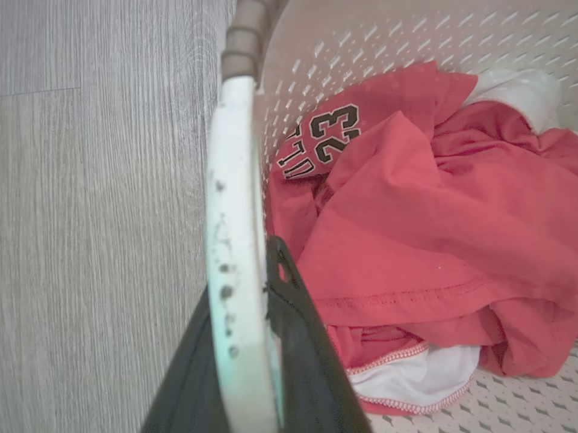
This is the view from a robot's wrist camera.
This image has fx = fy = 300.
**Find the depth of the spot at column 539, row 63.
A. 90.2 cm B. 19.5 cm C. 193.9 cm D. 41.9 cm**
B. 19.5 cm

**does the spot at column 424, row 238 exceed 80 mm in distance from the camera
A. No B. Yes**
B. Yes

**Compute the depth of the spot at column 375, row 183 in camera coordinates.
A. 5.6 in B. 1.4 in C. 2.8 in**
A. 5.6 in

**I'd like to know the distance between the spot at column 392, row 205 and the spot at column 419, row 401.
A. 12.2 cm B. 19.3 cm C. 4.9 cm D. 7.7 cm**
A. 12.2 cm

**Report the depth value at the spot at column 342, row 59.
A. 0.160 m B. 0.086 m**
A. 0.160 m

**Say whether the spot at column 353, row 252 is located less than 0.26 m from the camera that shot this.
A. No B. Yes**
B. Yes

